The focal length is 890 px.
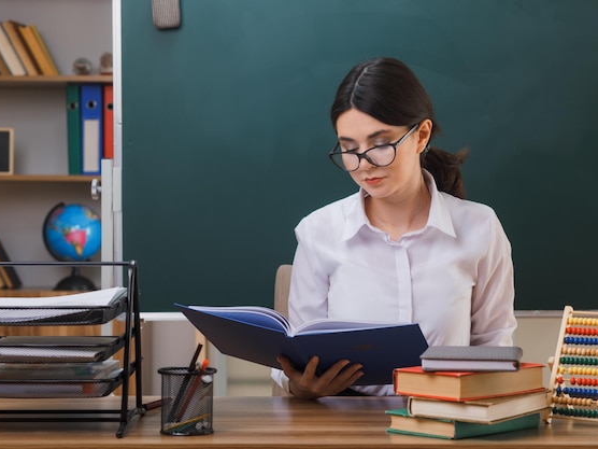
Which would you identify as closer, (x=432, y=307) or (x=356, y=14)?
(x=432, y=307)

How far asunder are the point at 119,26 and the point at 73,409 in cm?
158

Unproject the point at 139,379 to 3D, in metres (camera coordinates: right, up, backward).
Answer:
(-0.28, -0.27, -1.55)

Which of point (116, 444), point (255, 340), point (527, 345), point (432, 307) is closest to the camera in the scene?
point (116, 444)

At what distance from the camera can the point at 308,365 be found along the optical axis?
156 centimetres

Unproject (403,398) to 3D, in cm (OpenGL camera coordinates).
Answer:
(20, -33, -169)

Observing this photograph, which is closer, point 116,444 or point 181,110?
point 116,444

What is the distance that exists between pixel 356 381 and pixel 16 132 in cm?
323

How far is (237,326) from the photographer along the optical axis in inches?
58.1

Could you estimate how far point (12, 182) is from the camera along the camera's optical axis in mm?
4476

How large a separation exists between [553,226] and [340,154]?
1.22 meters

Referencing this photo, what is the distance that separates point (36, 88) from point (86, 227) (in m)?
0.79

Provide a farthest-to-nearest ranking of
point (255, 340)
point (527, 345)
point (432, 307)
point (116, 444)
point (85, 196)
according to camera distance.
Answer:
point (85, 196)
point (527, 345)
point (432, 307)
point (255, 340)
point (116, 444)

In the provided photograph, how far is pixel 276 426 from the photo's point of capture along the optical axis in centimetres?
140

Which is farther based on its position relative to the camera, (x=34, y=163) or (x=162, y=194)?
(x=34, y=163)

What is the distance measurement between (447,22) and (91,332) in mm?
1846

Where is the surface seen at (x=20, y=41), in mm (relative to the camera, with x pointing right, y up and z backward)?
(-1317, 866, -4212)

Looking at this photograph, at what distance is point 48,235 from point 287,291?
2.25 m

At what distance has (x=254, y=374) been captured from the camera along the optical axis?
295 centimetres

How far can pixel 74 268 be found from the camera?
4300 millimetres

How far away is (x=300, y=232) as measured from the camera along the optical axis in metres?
2.03

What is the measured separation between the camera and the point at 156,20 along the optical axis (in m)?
2.79

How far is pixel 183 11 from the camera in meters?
2.79
